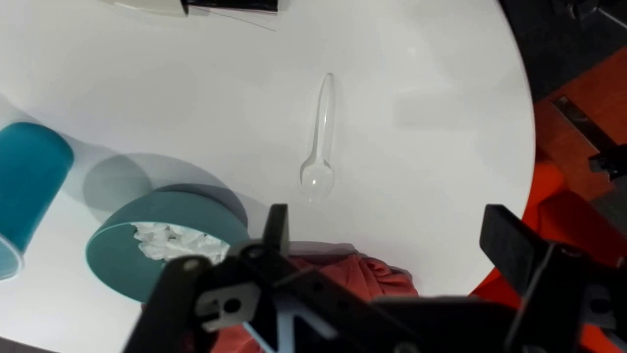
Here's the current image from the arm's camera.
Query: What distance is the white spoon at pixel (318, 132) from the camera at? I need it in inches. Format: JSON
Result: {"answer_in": 13.1}
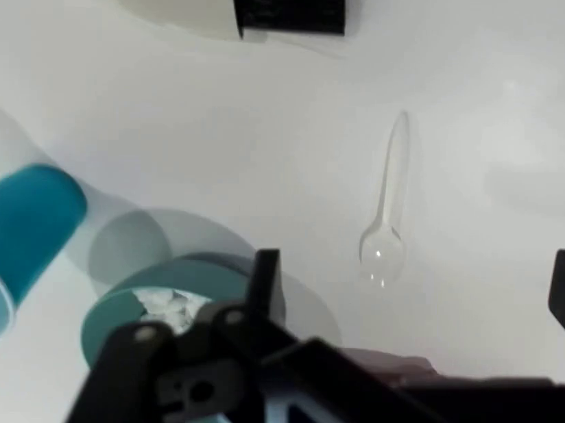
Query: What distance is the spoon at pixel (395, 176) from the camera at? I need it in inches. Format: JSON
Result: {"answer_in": 14.0}
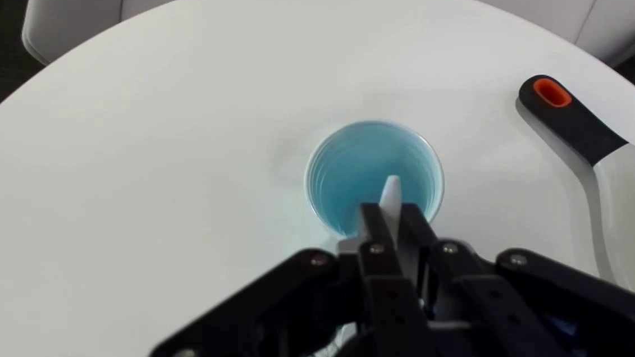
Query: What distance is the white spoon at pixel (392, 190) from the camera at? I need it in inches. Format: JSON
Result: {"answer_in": 6.8}
